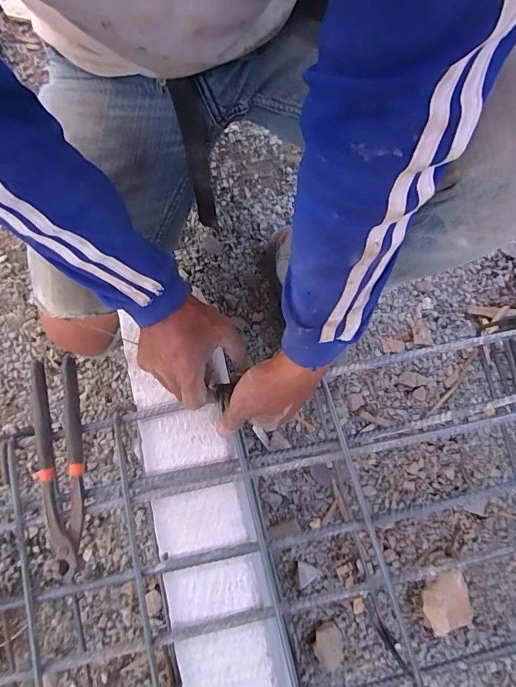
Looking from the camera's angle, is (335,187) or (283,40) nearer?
(335,187)

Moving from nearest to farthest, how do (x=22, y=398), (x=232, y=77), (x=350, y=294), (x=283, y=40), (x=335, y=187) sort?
(x=335, y=187)
(x=350, y=294)
(x=283, y=40)
(x=232, y=77)
(x=22, y=398)

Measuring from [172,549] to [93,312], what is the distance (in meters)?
0.28

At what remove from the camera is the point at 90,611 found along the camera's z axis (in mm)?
613

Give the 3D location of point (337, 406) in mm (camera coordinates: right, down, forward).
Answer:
(130, 103, 657)

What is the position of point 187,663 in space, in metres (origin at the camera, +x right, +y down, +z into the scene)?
(-0.074, 0.336, 0.422)

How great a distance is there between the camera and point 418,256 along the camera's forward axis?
342 mm

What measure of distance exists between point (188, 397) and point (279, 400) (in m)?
0.09

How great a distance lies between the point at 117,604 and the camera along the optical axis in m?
0.61

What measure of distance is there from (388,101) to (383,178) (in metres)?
0.04

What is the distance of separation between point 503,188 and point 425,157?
0.06 metres

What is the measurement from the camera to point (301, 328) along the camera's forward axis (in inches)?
12.59

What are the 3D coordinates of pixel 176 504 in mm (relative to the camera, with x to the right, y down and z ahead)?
(-90, 178, 444)

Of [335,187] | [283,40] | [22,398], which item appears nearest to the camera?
[335,187]

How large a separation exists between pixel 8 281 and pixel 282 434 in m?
0.53

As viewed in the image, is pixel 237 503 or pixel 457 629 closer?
pixel 237 503

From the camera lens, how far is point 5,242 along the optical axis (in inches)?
27.58

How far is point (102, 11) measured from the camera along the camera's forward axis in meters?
0.23

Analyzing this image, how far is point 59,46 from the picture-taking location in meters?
0.39

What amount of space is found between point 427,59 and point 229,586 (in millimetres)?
474

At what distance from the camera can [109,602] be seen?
613 millimetres

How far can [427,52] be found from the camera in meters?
0.18

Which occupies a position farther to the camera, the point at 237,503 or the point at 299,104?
the point at 237,503
